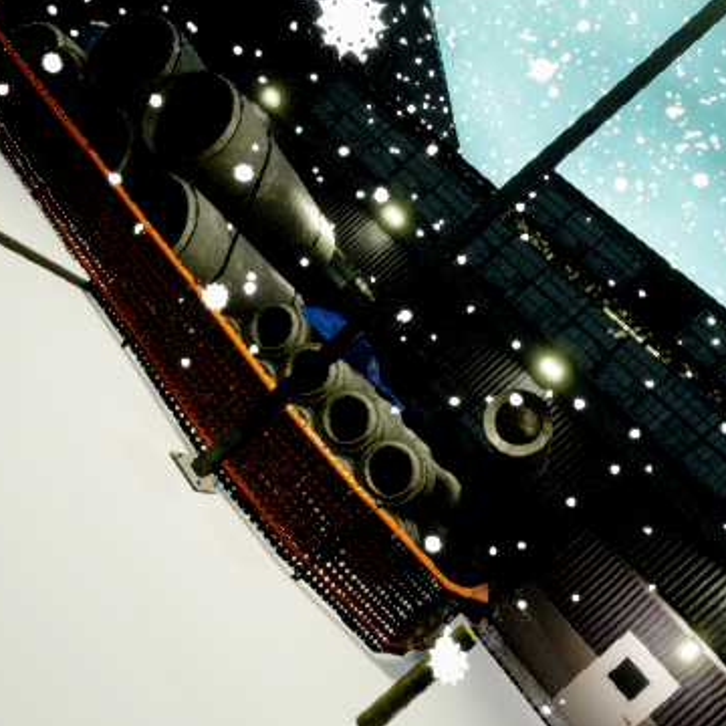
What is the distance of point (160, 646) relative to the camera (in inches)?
179

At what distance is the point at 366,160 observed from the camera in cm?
1860

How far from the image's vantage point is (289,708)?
5.21 m

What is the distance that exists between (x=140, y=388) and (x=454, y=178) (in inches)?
493

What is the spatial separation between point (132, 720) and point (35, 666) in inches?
27.2

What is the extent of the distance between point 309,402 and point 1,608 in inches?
291

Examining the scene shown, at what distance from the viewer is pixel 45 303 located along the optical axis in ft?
23.4

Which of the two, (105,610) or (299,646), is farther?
(299,646)

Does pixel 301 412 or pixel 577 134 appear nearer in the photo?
pixel 577 134

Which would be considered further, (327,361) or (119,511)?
(327,361)

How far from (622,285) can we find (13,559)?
1801cm

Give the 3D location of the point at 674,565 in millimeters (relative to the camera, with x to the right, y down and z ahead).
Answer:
(6612, 4259, 13969)

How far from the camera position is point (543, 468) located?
44.8 feet

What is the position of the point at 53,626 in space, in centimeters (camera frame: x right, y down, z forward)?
(-181, 153, 384)

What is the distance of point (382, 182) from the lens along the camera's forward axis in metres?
18.1

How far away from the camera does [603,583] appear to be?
16.0 m

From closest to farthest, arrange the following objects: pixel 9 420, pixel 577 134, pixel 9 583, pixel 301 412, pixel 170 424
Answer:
1. pixel 9 583
2. pixel 9 420
3. pixel 577 134
4. pixel 170 424
5. pixel 301 412

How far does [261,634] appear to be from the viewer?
18.8 feet

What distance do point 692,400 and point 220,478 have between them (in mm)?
11753

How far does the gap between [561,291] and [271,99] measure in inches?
421

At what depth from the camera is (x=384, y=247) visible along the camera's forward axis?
17.6 m

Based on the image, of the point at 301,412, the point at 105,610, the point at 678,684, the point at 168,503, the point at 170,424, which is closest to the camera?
the point at 105,610

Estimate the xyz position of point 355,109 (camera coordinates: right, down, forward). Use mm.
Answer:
(-207, -7697, 19154)
